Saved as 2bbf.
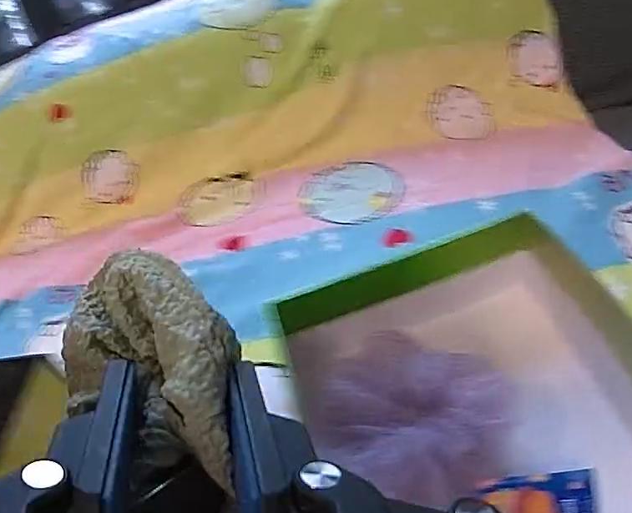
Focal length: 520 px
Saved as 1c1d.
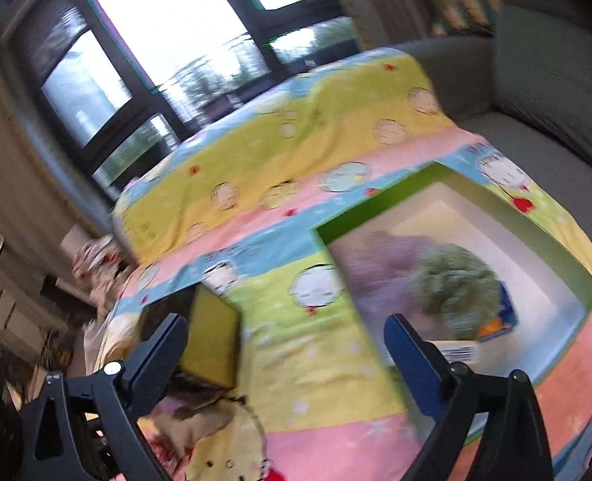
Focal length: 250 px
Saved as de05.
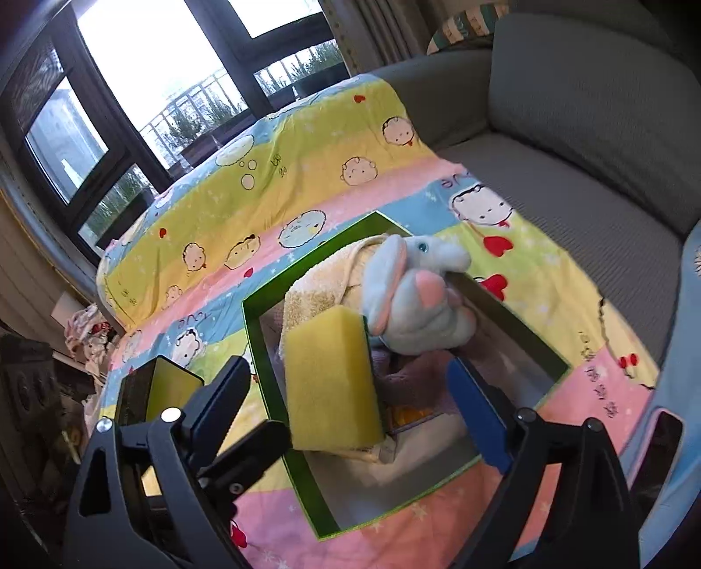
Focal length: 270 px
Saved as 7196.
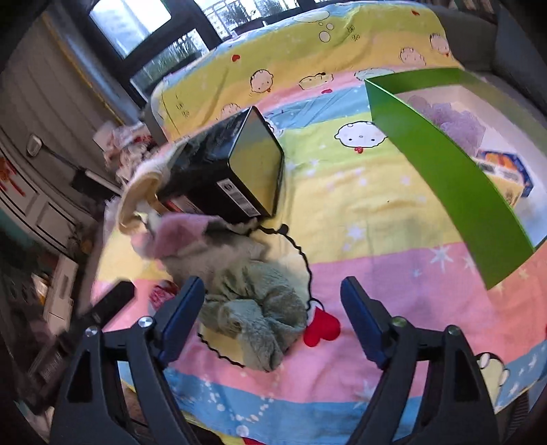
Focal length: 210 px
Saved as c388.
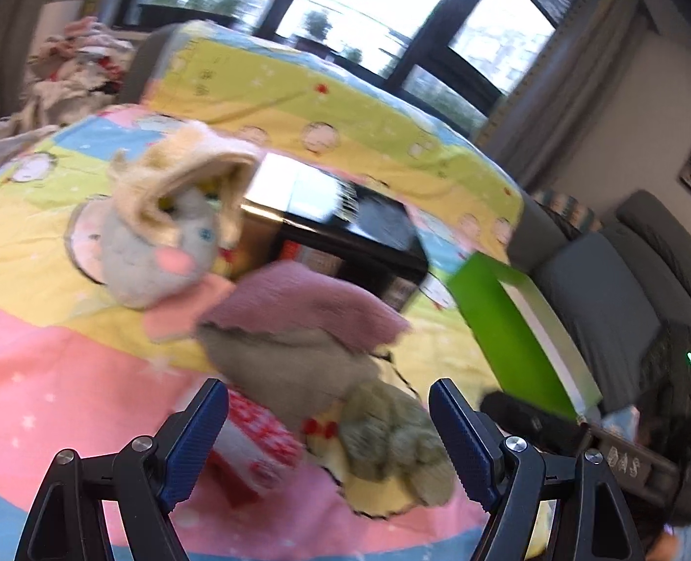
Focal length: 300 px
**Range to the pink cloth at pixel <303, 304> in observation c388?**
About 6.9 inches.

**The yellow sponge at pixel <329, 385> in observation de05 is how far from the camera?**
About 6.2 inches.

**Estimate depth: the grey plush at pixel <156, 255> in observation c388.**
About 5.8 inches.

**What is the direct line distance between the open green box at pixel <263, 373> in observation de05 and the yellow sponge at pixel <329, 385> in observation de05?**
About 4.1 inches.

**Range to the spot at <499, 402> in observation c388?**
About 5.4 inches.

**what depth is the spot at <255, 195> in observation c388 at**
About 7.7 inches.

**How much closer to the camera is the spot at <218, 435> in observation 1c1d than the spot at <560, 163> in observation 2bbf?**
10.7 inches.

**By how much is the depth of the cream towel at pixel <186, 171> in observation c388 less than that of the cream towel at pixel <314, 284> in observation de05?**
3.7 inches.

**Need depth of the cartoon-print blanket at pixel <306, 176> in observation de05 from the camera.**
About 20.8 inches.

